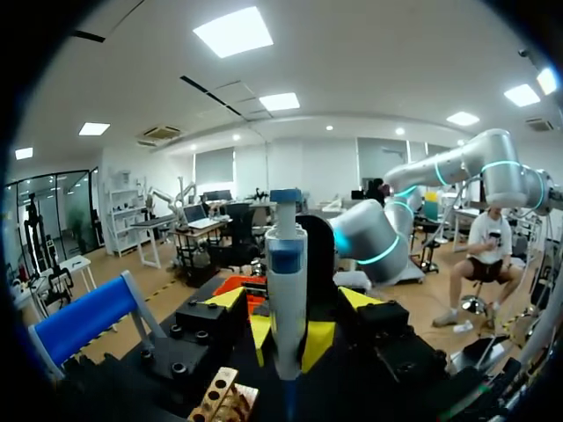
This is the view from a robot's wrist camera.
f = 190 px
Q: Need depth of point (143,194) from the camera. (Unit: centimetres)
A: 375.5
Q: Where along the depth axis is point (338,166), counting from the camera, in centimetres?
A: 493.9
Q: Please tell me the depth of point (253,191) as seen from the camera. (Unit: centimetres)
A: 545.0
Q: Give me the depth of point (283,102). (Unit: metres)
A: 2.643
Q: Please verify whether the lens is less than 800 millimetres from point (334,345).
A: yes
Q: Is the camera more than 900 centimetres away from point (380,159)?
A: no
